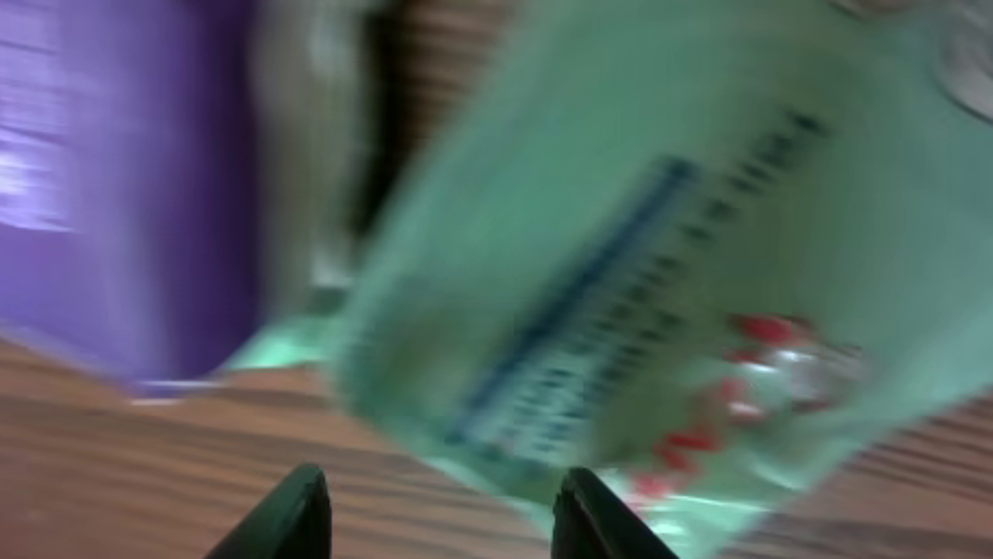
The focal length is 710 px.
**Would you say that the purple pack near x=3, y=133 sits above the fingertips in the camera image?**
Yes.

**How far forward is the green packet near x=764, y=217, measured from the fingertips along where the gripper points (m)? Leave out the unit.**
0.015

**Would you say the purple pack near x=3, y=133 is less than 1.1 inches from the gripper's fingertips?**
No.

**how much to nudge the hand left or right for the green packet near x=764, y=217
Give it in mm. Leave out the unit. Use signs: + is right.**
+44

